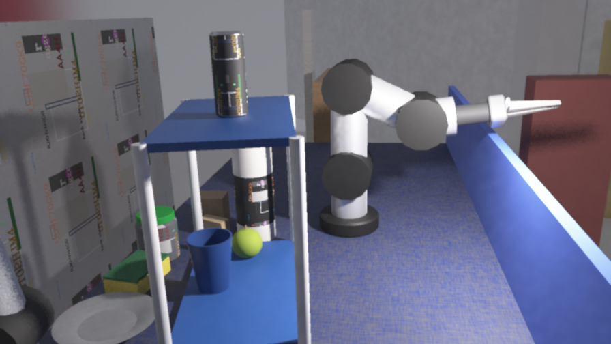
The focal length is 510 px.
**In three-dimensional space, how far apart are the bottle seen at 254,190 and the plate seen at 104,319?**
~15.5 inches.

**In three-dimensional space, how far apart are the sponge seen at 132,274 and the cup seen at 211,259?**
~6.7 inches.

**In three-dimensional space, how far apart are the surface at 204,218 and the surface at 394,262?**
~17.6 inches.

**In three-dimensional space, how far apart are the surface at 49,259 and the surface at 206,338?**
~32.0 inches.

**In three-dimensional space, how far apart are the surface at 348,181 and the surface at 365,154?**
~3.0 inches.

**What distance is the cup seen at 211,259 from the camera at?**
~34.9 inches.

